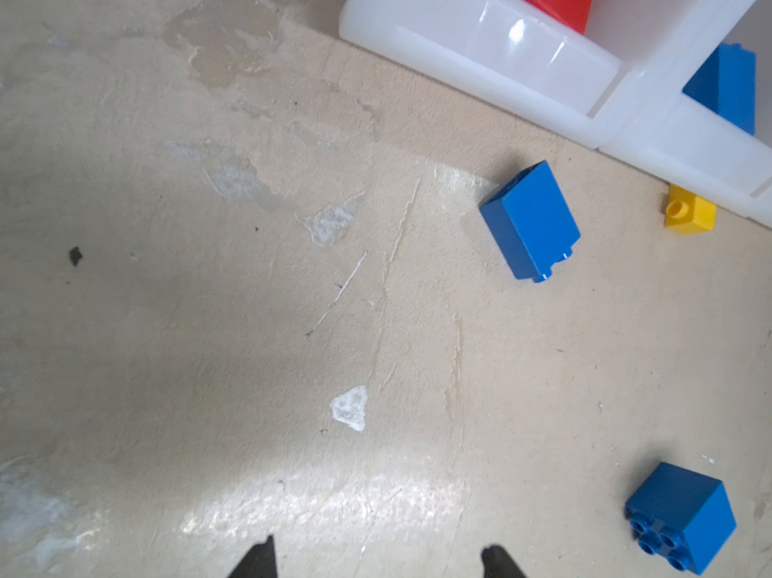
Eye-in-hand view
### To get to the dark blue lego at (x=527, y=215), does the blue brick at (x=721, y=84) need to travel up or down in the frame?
Down.

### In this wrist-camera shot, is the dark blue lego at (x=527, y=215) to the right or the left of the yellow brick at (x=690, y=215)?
Left.

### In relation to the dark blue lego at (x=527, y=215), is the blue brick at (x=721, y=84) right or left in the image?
Right.

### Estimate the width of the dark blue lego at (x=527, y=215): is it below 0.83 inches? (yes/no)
No.

